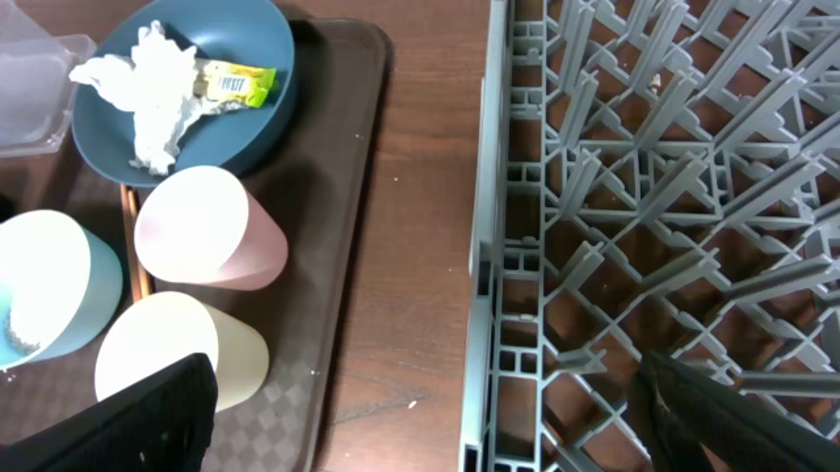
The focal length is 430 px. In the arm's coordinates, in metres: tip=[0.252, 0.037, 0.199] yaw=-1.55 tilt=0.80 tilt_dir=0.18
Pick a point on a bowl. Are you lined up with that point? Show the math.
Bowl: pixel (238, 30)
Where the gripper would land if lowered straight down: (455, 391)
Error right in the picture: about -0.198 m
Error up in the picture: about 0.312 m
Picture right, in the arm's axes = (cos(yaw), sin(yaw)) = (cos(-1.55), sin(-1.55)) = (0.021, -1.000)
Picture up, in the arm's axes = (-sin(yaw), cos(yaw)) = (1.000, 0.021)
Move = error right * picture right + error up * picture up = -0.198 * (0.021, -1.000) + 0.312 * (1.000, 0.021) = (0.308, 0.205) m
Goal = tip + move = (0.252, 0.037) + (0.308, 0.205) = (0.560, 0.242) m
Distance to move = sqrt(0.308^2 + 0.205^2) = 0.370 m
Lined up (within 0.02 m)? 0.370 >= 0.02, so no
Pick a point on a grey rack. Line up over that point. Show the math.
Grey rack: pixel (675, 188)
Where the gripper would land if lowered straight down: (455, 391)
Error right in the picture: about 0.126 m
Error up in the picture: about 0.110 m
Picture right, in the arm's axes = (cos(yaw), sin(yaw)) = (cos(-1.55), sin(-1.55)) = (0.021, -1.000)
Picture up, in the arm's axes = (-sin(yaw), cos(yaw)) = (1.000, 0.021)
Move = error right * picture right + error up * picture up = 0.126 * (0.021, -1.000) + 0.110 * (1.000, 0.021) = (0.113, -0.124) m
Goal = tip + move = (0.252, 0.037) + (0.113, -0.124) = (0.365, -0.087) m
Distance to move = sqrt(0.113^2 + (-0.124)^2) = 0.168 m
Lined up to begin with (within 0.02 m)? 0.168 >= 0.02, so no
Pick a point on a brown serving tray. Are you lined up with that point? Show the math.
Brown serving tray: pixel (305, 184)
Where the gripper would land if lowered straight down: (455, 391)
Error right in the picture: about -0.129 m
Error up in the picture: about 0.163 m
Picture right, in the arm's axes = (cos(yaw), sin(yaw)) = (cos(-1.55), sin(-1.55)) = (0.021, -1.000)
Picture up, in the arm's axes = (-sin(yaw), cos(yaw)) = (1.000, 0.021)
Move = error right * picture right + error up * picture up = -0.129 * (0.021, -1.000) + 0.163 * (1.000, 0.021) = (0.160, 0.132) m
Goal = tip + move = (0.252, 0.037) + (0.160, 0.132) = (0.412, 0.169) m
Distance to move = sqrt(0.160^2 + 0.132^2) = 0.207 m
Lined up (within 0.02 m)? 0.207 >= 0.02, so no
